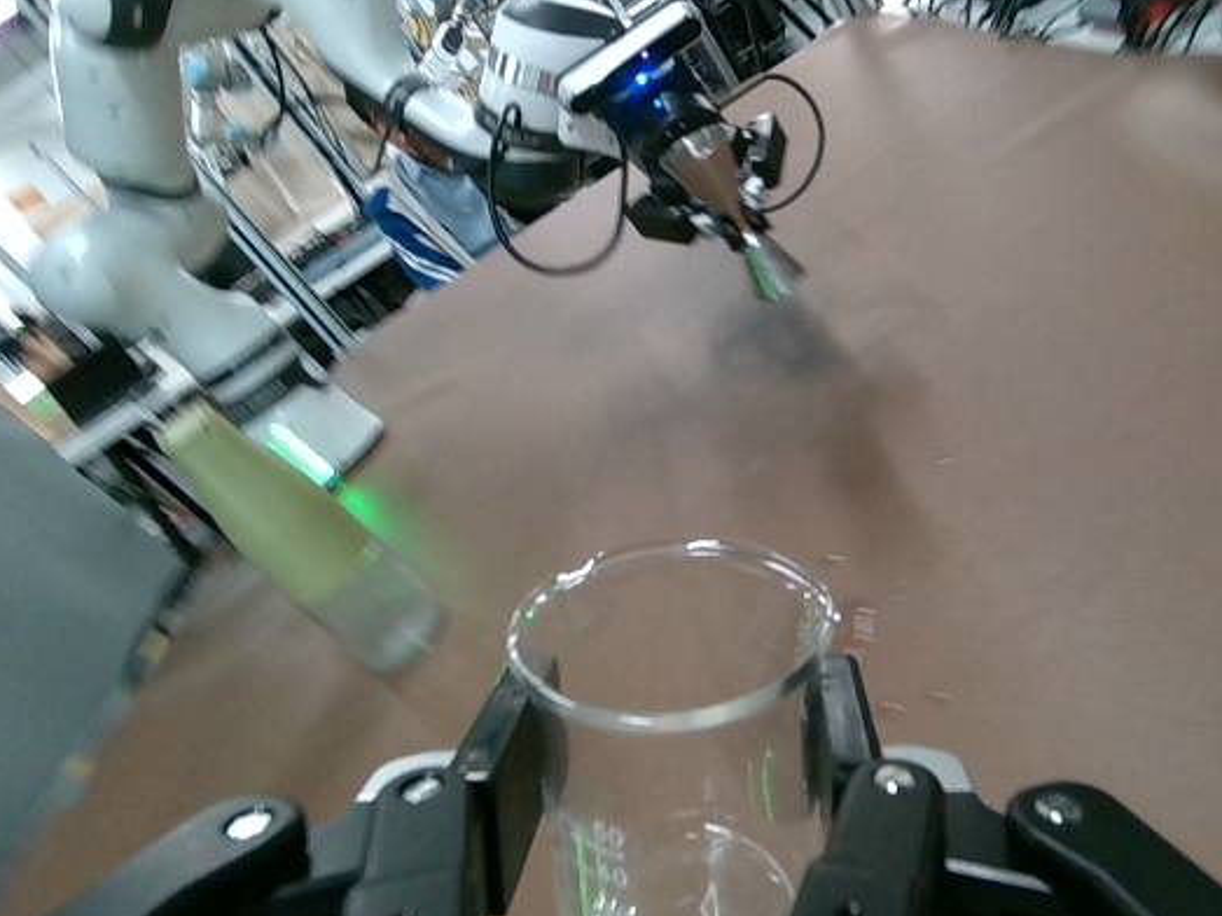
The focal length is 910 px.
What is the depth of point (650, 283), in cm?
110.2
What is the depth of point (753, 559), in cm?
16.1
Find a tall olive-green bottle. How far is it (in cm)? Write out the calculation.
Location: (283, 522)
Edges: (171, 421), (423, 648)
Size in pixels = sqrt((423 - 171)^2 + (648 - 421)^2) = 339 px
Real size ≈ 24.0 cm
Depth = focal length * real size / size in pixels = 910 * 24.0 / 339 = 64.4 cm
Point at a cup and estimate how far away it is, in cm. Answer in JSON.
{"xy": [725, 826], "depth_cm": 13.4}
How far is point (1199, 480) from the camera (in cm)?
42.6
